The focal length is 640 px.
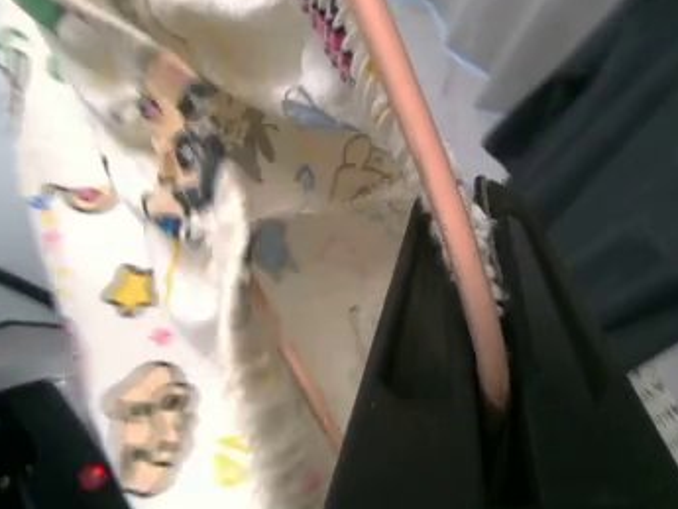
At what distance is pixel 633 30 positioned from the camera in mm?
599

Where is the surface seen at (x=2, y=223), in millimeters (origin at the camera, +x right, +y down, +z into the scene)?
(-560, -55, 1133)

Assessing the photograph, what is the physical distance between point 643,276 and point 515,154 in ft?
1.685

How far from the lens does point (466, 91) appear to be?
1.522m

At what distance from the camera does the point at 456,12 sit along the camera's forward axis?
4.977ft

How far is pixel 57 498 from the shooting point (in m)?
0.777

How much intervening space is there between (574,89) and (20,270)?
0.915 m

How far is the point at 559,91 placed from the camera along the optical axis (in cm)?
77.0

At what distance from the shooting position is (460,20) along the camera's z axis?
4.939 feet

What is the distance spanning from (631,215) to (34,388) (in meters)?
0.703

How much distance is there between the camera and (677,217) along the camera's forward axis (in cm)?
39.6

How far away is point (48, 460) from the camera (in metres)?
0.786

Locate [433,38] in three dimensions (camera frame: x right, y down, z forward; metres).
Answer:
(0.240, -0.551, 1.574)

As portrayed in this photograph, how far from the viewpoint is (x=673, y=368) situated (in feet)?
4.452

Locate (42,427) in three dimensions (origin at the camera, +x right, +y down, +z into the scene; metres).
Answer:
(-0.343, 0.200, 0.796)
